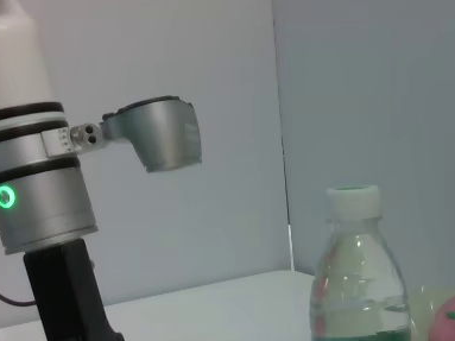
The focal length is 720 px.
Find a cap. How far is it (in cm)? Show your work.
Position in the image: (352, 203)
Endpoints: (329, 205), (379, 201)
Span in pixels = sqrt((379 - 329)^2 + (205 - 201)^2) = 50 px
Actual span: about 2.8 cm
Depth = focal length * actual span / span in pixels = 720 * 2.8 / 50 = 40.3 cm
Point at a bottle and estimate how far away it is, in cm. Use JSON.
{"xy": [359, 302], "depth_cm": 40.7}
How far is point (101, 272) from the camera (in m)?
0.893
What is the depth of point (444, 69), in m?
0.702
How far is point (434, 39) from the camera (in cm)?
70.8
